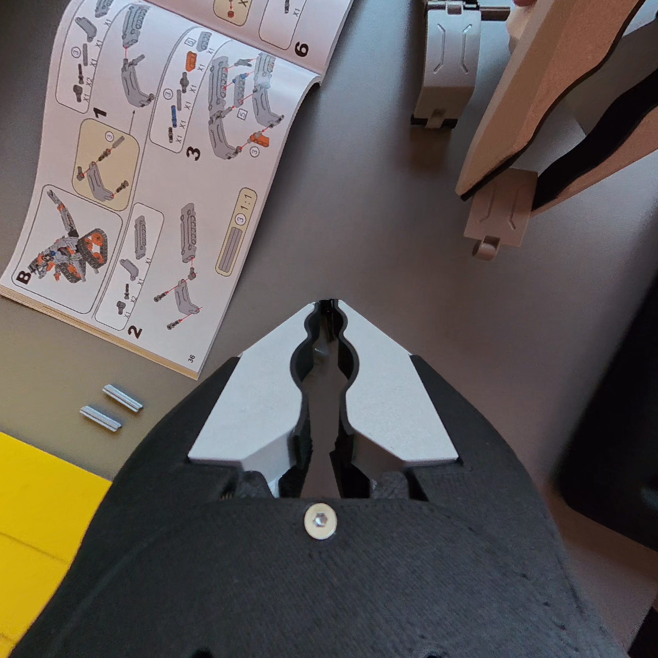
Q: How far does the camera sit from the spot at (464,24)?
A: Close to 4.9 inches.
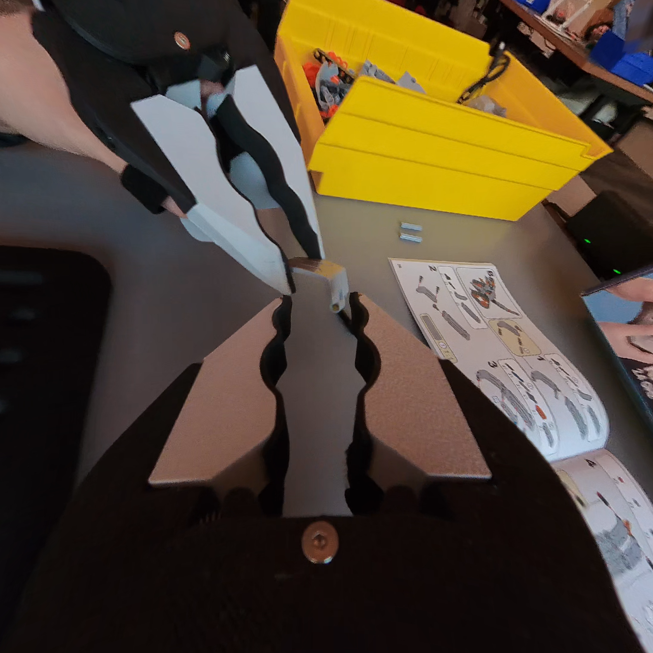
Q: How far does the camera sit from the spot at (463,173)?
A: Close to 11.7 inches.
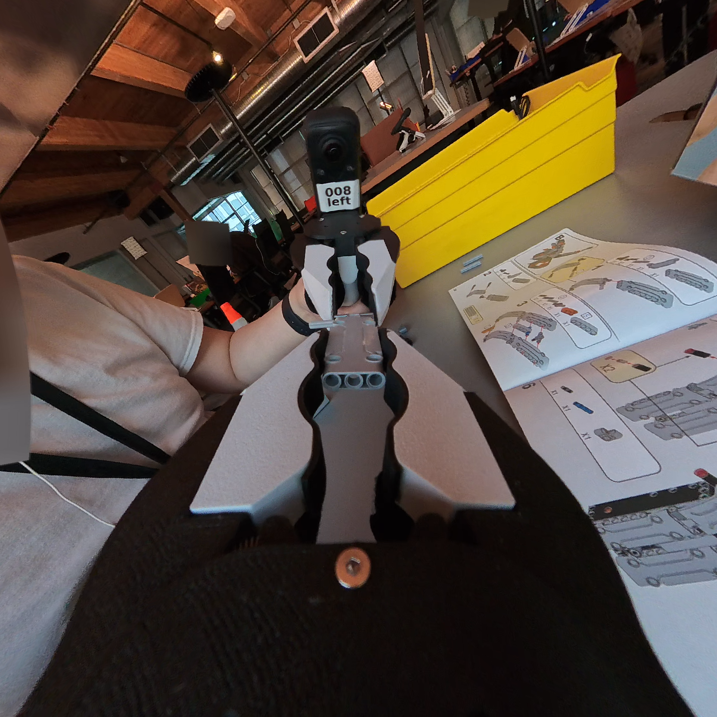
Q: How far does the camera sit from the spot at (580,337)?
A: Close to 7.0 inches.
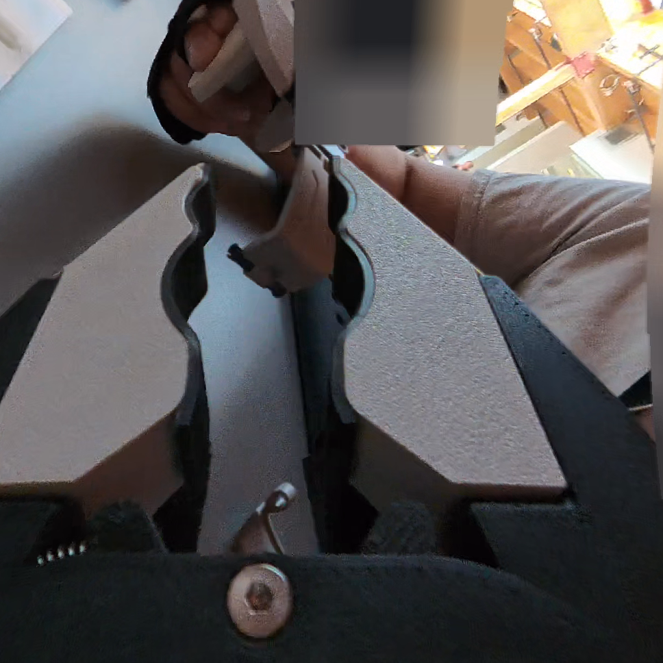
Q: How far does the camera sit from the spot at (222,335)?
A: Close to 10.8 inches.
